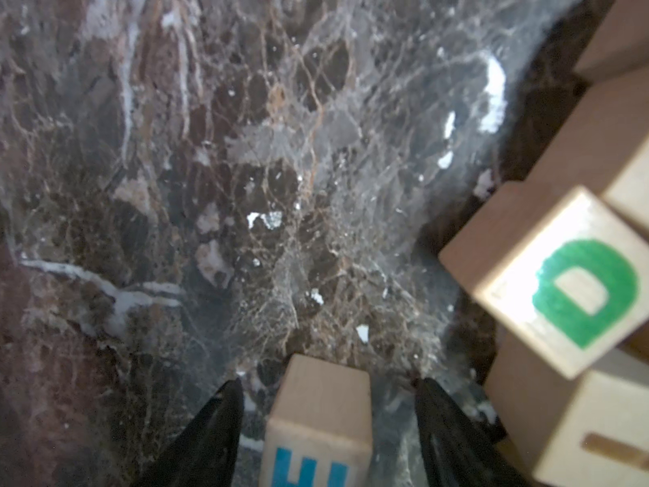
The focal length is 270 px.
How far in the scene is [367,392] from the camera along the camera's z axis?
91 mm

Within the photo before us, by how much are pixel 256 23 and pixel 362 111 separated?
0.132 feet

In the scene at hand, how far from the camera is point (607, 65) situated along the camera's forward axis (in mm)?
63

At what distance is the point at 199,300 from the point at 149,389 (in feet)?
0.156

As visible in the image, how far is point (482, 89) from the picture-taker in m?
0.076

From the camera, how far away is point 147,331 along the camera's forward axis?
0.111 meters

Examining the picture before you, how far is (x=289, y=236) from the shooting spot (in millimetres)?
94

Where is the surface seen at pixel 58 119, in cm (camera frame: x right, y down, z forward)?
(-9.5, -4.2, 9.6)

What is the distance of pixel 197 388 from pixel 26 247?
87 millimetres

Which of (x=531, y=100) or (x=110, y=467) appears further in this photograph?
(x=110, y=467)

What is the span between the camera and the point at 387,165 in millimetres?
84

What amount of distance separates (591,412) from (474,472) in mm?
29

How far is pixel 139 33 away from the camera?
0.086 metres

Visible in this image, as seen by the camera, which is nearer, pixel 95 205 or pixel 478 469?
pixel 478 469

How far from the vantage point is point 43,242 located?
10.9 cm

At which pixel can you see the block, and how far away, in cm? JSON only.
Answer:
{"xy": [319, 417], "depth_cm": 7.9}

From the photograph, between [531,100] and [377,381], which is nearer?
[531,100]

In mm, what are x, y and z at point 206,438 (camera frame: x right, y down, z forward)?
(-30, 46, 70)
